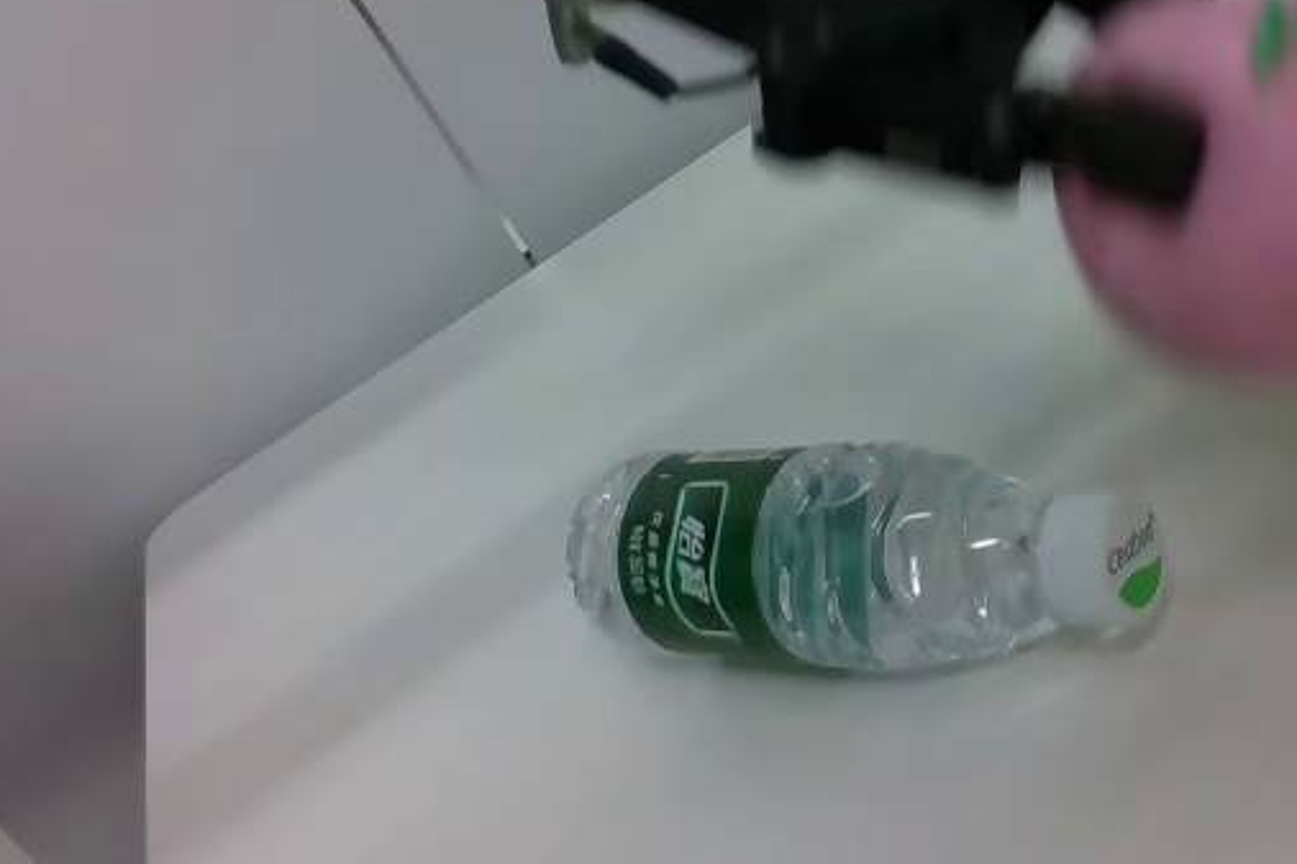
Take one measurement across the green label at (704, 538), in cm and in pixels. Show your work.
True size ≈ 5.5 cm
Edges: (696, 653), (711, 456)
Size in the image = √((711 - 696)² + (653 - 456)²) = 198 px
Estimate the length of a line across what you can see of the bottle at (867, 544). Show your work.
True size ≈ 5.7 cm
Edges: (867, 447), (867, 670)
Size in the image = 670 - 447 = 223 px
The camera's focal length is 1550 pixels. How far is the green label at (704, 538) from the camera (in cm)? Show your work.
Depth = focal length · true size / size in the image = 1550 · 5.5 / 198 = 43.1 cm
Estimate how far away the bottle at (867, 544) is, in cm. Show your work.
Depth = focal length · true size / size in the image = 1550 · 5.7 / 223 = 39.6 cm
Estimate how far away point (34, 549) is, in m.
0.806
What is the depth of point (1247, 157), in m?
0.282
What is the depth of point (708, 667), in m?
0.463
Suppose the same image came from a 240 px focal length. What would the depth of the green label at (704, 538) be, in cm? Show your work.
Depth = focal length · true size / size in the image = 240 · 5.5 / 198 = 6.7 cm
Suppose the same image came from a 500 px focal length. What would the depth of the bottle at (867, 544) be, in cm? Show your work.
Depth = focal length · true size / size in the image = 500 · 5.7 / 223 = 12.8 cm
